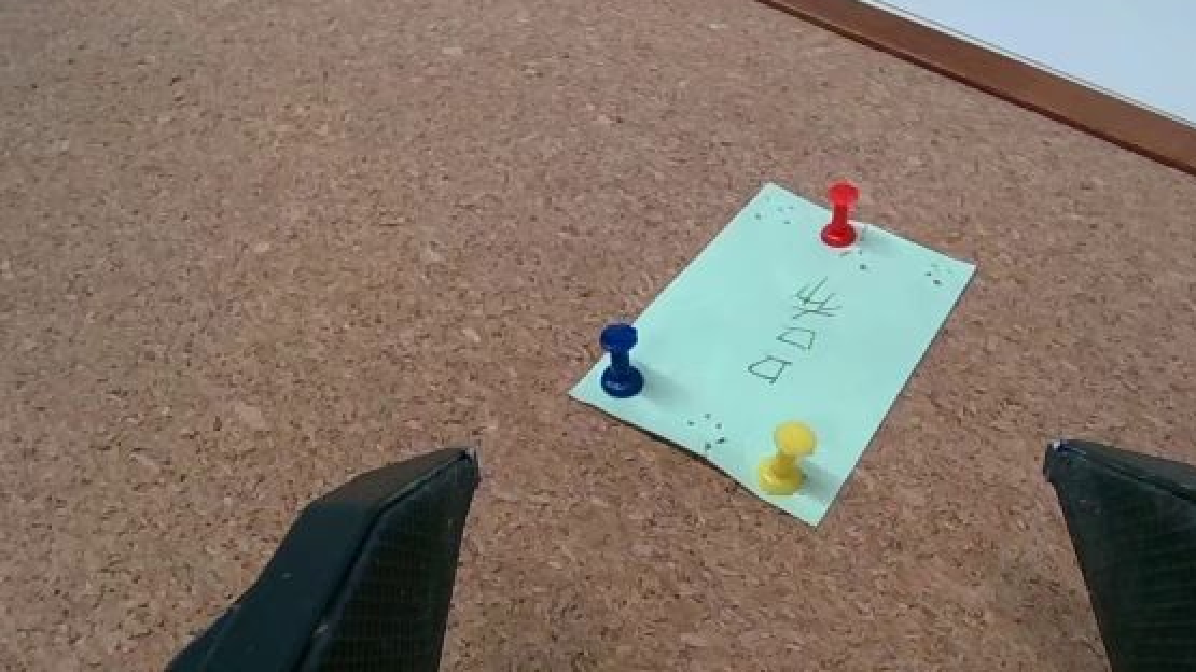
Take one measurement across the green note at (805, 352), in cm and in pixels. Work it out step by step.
True span ≈ 5.1 cm
Endpoints: (679, 274), (893, 406)
Apparent span = √((893 - 679)² + (406 - 274)²) = 251 px
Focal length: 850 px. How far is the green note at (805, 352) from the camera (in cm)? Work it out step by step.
Distance = focal length · true span / apparent span = 850 · 5.1 / 251 = 17.3 cm
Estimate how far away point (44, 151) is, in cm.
19.5
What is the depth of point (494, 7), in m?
0.246
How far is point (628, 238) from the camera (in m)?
0.181
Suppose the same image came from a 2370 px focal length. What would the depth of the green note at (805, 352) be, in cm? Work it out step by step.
Distance = focal length · true span / apparent span = 2370 · 5.1 / 251 = 48.2 cm
